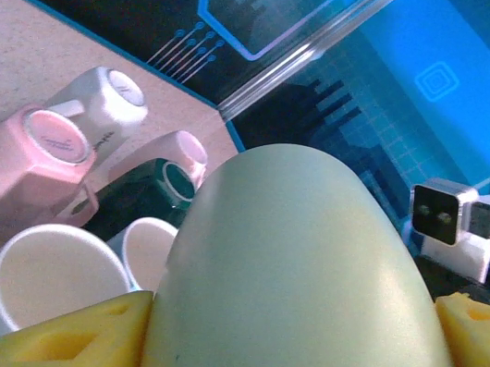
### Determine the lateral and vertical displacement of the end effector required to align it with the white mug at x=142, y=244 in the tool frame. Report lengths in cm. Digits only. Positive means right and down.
-12.8, 10.7

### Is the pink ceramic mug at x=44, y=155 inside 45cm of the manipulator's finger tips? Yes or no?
Yes.

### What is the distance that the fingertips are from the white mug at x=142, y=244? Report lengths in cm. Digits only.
23.9

